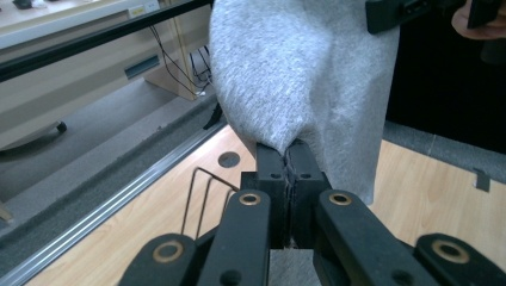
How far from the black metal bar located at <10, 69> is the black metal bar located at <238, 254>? 993 mm
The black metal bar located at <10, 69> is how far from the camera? 735 mm
